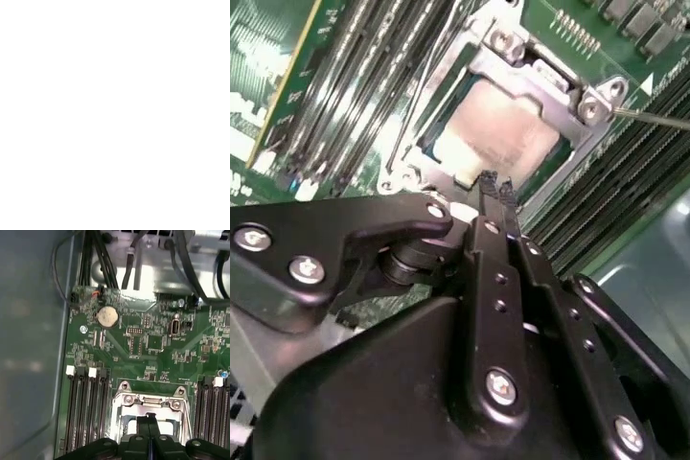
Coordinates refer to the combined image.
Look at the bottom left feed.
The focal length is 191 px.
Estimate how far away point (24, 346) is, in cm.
12.6
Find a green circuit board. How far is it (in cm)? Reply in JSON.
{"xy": [175, 349], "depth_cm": 18.9}
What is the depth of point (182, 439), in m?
0.183
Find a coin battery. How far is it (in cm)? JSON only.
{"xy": [108, 317], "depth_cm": 18.5}
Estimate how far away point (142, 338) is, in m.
0.190
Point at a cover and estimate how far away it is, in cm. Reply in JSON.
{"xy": [149, 398], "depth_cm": 18.2}
